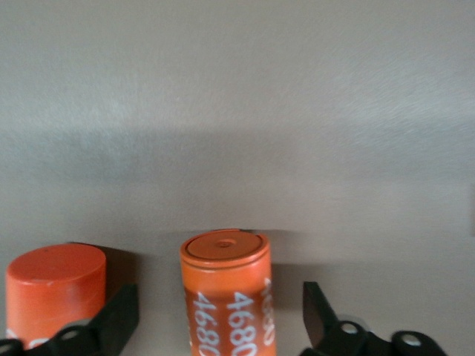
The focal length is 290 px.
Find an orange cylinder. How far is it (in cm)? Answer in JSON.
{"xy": [225, 262], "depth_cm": 13.0}
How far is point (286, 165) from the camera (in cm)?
15.7
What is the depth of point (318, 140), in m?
0.153
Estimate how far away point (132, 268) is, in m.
0.178
